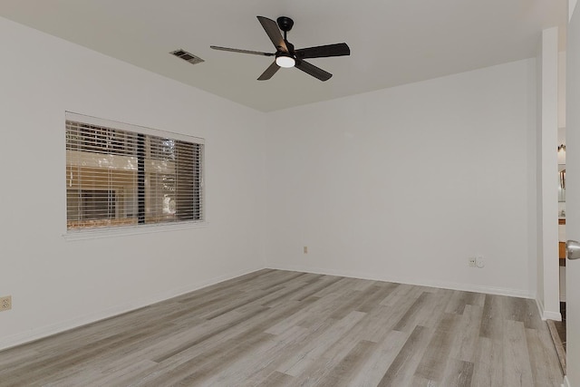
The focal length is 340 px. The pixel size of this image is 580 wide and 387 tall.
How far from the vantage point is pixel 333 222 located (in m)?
5.19

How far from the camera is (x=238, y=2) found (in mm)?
2637

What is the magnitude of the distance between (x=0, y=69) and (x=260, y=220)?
3.79m

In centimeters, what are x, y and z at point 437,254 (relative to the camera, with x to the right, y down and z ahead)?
(187, 77, 436)

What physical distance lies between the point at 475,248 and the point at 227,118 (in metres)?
3.75

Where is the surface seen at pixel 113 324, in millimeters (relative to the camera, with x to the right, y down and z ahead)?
(-1665, 1242, 3248)

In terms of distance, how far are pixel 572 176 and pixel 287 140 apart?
14.2 feet

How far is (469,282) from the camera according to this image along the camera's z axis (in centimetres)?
417

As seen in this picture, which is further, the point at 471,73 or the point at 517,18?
the point at 471,73

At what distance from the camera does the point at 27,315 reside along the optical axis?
289 cm

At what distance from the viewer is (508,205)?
3.95 meters

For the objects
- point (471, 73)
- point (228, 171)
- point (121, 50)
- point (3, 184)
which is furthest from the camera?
point (228, 171)

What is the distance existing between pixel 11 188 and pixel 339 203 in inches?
150

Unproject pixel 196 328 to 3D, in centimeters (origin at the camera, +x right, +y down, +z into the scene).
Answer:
(-85, 122, 311)

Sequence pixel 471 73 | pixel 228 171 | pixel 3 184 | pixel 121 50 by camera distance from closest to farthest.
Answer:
1. pixel 3 184
2. pixel 121 50
3. pixel 471 73
4. pixel 228 171

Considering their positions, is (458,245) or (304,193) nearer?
(458,245)

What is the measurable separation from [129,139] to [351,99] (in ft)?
10.0

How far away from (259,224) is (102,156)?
108 inches

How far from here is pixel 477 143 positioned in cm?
414

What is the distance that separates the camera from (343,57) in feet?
12.0

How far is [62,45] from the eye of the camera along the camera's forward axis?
3.19 m

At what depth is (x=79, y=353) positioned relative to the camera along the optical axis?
2.65m

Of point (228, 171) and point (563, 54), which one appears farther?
point (228, 171)
